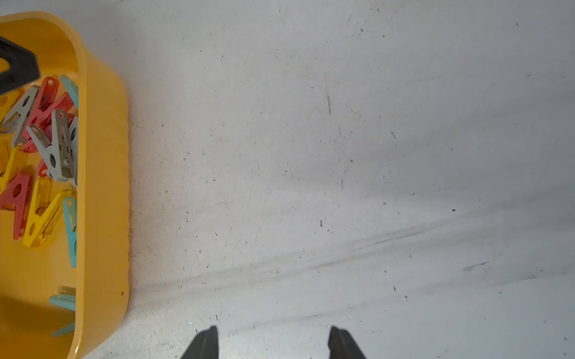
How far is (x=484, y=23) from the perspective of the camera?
224 millimetres

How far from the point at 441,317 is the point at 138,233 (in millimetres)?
239

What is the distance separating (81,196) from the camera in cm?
18.5

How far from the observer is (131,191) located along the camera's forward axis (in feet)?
0.820

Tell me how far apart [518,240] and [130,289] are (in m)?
0.293

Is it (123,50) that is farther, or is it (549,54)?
(123,50)

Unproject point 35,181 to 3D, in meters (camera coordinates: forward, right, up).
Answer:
(0.250, -0.220, -0.002)

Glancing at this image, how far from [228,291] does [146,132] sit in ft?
0.471

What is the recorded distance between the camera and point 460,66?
223 millimetres

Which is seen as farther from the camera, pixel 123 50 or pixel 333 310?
pixel 123 50

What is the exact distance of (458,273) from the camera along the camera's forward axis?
0.696 feet

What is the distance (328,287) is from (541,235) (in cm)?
14.6

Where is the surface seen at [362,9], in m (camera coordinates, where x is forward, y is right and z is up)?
(0.237, 0.059, 0.125)

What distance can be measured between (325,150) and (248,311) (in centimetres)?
13.0

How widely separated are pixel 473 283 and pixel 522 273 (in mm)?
31

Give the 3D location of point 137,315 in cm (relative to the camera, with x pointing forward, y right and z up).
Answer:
(24.1, -12.4, -10.5)

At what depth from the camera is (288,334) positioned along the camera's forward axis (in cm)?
22.4

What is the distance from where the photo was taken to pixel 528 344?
20.3 cm

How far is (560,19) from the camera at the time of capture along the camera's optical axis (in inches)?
8.55

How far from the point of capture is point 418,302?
0.702ft

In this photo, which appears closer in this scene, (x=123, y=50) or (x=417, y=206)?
(x=417, y=206)
